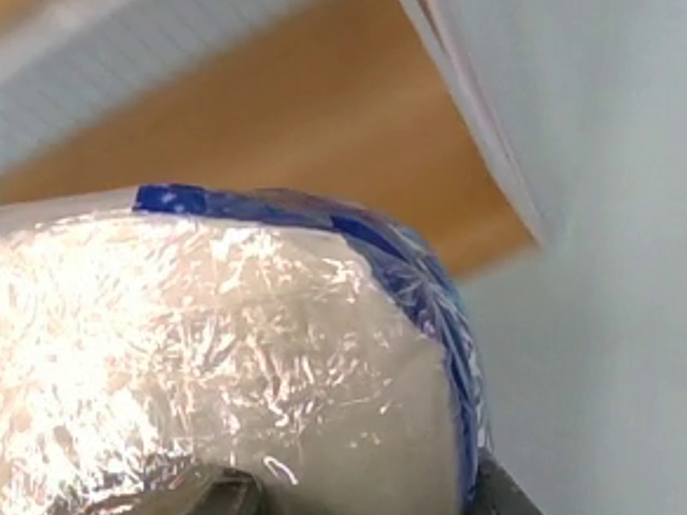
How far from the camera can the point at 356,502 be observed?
0.116 meters

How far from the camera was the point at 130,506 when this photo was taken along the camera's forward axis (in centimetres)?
12.1

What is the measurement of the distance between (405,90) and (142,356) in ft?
1.201

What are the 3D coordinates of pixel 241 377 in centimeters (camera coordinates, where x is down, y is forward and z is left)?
(1.6, 12.0, 1.3)

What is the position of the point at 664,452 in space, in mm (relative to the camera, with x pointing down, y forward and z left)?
(81, 370, -133)

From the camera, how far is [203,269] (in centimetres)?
12.2

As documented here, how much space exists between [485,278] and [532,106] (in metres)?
0.088

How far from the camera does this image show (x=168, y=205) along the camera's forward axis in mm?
126

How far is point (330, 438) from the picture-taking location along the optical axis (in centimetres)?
11.7

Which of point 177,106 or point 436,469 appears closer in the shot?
point 436,469

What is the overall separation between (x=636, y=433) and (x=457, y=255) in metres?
0.115

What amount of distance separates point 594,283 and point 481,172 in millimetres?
75

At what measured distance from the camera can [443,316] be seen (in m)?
0.124

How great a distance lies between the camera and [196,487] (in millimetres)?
120

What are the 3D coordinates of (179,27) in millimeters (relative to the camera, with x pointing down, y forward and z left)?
(-133, 560, 95)

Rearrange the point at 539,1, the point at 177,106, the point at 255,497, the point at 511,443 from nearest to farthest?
the point at 255,497, the point at 511,443, the point at 539,1, the point at 177,106

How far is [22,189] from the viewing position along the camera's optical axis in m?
0.562

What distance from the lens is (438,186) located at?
0.445m

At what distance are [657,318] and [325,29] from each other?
9.28 inches

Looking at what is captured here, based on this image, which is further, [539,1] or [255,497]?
[539,1]

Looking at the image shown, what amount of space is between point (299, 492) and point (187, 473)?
1.5cm

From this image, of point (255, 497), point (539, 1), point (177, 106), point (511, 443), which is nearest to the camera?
point (255, 497)

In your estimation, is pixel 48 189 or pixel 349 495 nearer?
pixel 349 495
